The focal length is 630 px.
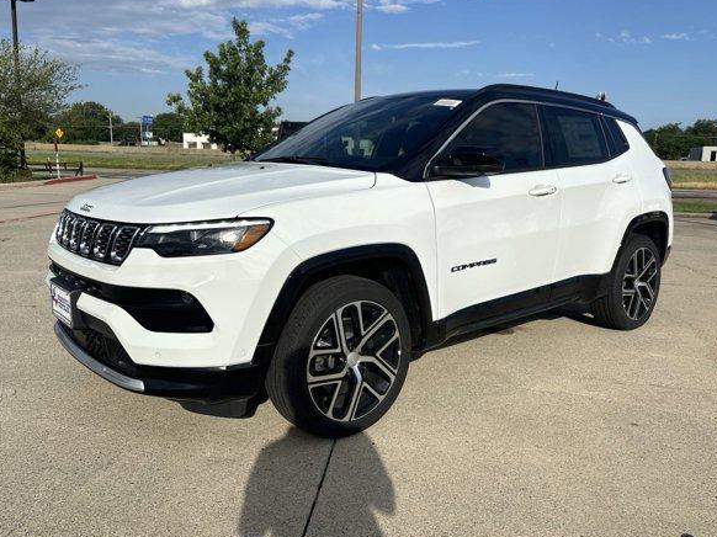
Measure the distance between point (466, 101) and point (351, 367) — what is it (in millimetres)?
1736

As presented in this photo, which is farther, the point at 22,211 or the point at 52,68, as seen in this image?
the point at 52,68

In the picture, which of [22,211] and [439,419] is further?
[22,211]

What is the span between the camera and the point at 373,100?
452 cm

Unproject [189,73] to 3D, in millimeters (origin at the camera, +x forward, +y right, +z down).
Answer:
(21741, -5860, -6762)

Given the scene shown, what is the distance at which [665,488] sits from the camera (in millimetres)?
2801

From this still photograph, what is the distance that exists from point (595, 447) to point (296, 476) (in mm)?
1504

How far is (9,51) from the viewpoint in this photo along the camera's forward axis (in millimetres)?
22722

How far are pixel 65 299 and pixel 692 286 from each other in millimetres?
6437

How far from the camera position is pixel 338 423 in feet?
10.3

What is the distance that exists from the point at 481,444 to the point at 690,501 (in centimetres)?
95

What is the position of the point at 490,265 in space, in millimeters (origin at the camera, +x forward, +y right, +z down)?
(3676, 778, -18)

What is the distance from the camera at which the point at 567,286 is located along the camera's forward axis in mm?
4343

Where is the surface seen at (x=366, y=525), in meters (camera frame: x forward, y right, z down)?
(2.54, 0.03, 1.03)

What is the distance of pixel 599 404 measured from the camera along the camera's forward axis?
3.68m

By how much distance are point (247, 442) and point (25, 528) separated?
1.02 m

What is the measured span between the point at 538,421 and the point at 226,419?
5.61ft

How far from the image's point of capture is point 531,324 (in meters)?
5.27

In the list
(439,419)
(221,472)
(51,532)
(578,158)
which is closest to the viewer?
(51,532)

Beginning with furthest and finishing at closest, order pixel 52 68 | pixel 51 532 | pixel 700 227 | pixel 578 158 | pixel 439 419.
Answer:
pixel 52 68, pixel 700 227, pixel 578 158, pixel 439 419, pixel 51 532

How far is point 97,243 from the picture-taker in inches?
115

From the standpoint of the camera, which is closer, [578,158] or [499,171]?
[499,171]

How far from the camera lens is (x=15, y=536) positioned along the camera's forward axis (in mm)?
2444
